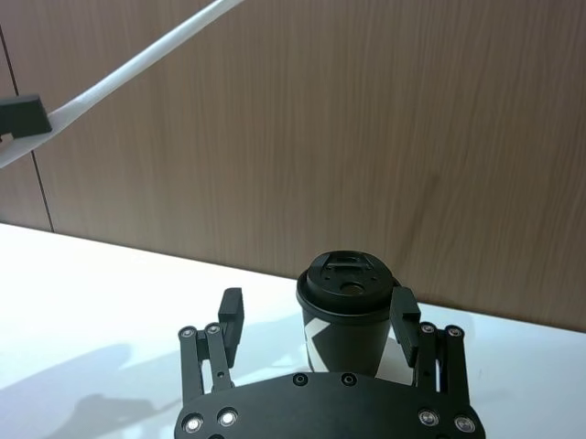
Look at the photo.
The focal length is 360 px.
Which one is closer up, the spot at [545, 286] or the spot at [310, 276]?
The spot at [310, 276].
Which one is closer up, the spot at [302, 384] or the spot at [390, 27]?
The spot at [302, 384].
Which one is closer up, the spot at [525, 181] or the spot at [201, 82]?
The spot at [525, 181].
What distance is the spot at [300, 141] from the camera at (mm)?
426 millimeters.
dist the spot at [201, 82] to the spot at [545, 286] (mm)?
463 millimeters.
